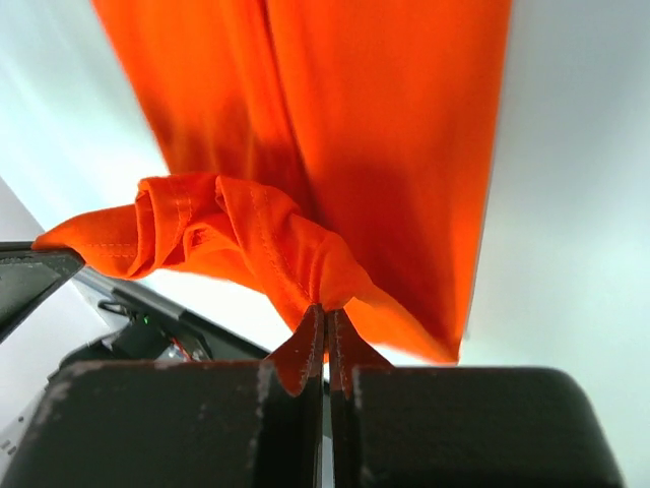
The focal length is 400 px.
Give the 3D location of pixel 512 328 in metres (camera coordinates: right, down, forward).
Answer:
(0.109, 0.044, 0.225)

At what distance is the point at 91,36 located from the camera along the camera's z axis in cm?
24.6

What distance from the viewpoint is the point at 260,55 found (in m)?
0.179

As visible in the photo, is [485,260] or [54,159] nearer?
[485,260]

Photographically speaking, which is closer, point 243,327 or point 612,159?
point 612,159

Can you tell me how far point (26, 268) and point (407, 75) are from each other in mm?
221

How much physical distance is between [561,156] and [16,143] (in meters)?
0.545

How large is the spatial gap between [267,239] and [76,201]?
0.396 meters

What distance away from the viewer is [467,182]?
173 millimetres

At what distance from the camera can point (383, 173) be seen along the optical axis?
18.7 cm

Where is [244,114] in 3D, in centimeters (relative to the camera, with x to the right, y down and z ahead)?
(-4.5, -7.6, 21.2)

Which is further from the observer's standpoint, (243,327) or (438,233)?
(243,327)

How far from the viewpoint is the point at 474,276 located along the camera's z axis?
8.19 inches

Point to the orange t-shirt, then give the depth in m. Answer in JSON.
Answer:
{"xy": [396, 133], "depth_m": 0.171}

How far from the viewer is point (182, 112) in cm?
23.6

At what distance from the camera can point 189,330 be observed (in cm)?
51.3

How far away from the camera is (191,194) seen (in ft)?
0.659

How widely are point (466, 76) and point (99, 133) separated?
1.018 feet
